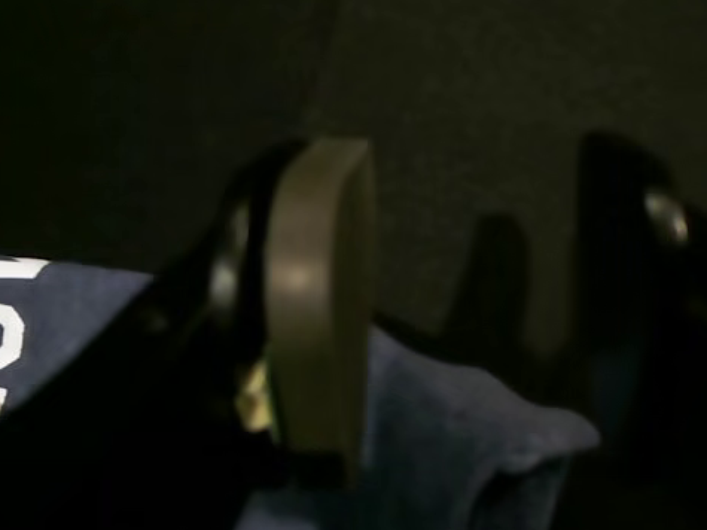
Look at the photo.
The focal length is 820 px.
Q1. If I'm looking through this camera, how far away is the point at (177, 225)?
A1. Approx. 26.9 cm.

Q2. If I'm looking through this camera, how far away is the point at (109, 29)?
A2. Approx. 29.1 cm.

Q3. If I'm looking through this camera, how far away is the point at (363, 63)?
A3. Approx. 27.6 cm.

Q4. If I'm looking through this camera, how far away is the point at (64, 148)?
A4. Approx. 28.1 cm.

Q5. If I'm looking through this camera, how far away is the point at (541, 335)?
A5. Approx. 24.5 cm.

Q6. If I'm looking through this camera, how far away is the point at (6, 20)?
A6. Approx. 29.7 cm.

